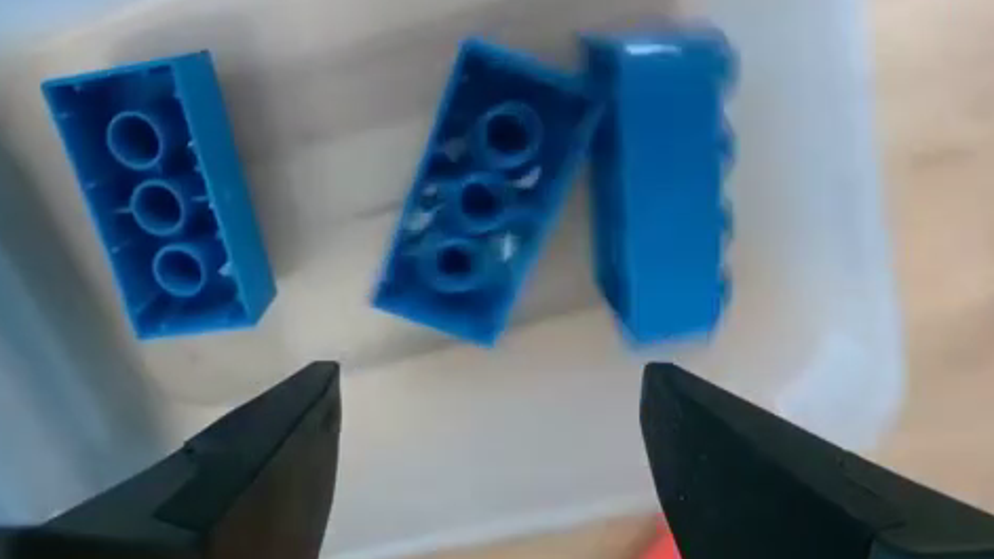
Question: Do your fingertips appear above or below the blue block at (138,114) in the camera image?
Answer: below

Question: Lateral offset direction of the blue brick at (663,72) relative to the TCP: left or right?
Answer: right

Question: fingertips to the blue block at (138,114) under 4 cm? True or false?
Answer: false

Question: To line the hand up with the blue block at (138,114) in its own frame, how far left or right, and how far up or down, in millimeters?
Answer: 77 mm to the left, then 38 mm up

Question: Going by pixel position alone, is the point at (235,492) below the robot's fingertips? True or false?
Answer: true

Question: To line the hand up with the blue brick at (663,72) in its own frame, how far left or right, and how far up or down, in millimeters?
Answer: 30 mm to the right, then 48 mm up

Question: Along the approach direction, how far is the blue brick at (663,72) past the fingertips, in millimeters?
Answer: 33 mm

